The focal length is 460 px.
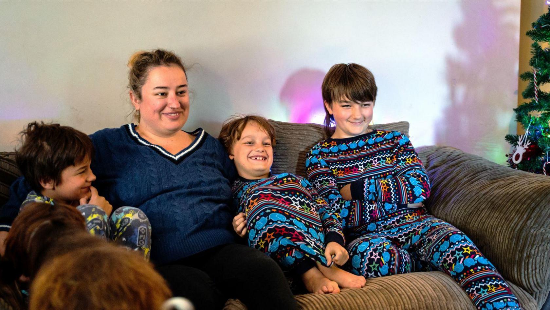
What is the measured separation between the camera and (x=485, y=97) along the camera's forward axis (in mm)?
2539

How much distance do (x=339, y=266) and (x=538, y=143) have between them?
48.9 inches

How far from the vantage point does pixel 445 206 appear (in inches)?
71.1

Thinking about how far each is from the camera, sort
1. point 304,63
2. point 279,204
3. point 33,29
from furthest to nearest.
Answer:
point 304,63 > point 33,29 > point 279,204

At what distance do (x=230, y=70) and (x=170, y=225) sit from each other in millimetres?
892

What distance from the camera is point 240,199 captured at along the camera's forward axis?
65.6 inches

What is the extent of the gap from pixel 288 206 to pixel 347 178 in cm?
47

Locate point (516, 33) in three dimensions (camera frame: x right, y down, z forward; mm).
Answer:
(1327, -666, 2514)

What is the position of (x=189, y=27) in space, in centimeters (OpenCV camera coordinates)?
(-38, -56, 200)

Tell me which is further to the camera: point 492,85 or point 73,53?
point 492,85

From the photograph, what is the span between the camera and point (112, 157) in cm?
156

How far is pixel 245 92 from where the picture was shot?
2.14 m

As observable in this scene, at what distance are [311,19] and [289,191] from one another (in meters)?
1.04

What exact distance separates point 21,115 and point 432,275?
161 centimetres

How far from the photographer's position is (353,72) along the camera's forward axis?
6.13ft

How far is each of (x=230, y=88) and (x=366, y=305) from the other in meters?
1.20

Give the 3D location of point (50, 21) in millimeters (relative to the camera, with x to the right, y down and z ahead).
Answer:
(-877, -522, 1786)

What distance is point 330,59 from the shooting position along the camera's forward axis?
227 centimetres

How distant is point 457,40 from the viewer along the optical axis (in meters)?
2.45

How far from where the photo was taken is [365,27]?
230 cm

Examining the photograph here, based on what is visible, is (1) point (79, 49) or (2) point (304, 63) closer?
(1) point (79, 49)

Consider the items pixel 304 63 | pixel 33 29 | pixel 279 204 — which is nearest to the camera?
pixel 279 204

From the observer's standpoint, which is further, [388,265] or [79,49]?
[79,49]
